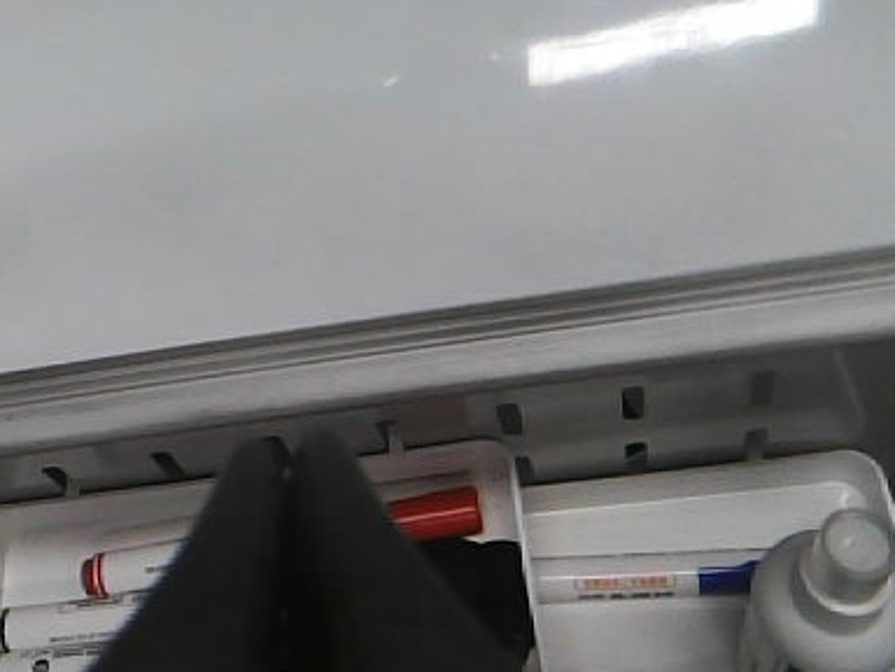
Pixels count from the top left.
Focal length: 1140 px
How far does the marker located at column 446, row 514 sit from the gripper fingertips, in cm? Round it. Digits only.
Answer:
28
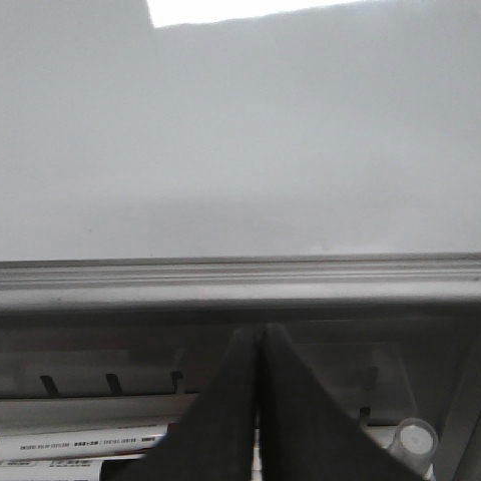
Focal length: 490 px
How far does the marker located at column 89, row 443 sit from the gripper fingertips, in cm? Round it. Digits only.
Answer:
23
